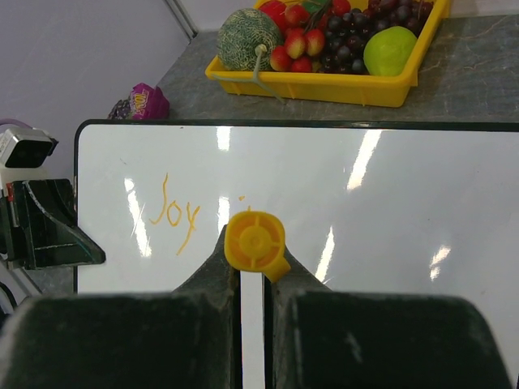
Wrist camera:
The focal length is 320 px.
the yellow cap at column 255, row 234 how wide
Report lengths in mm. roughly 15 millimetres
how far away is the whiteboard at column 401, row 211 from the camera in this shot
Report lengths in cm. roughly 22.3 centimetres
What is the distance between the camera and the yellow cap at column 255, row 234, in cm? roughly 7.9 centimetres
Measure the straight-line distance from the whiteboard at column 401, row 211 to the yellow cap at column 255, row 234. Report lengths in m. roughly 0.176 metres
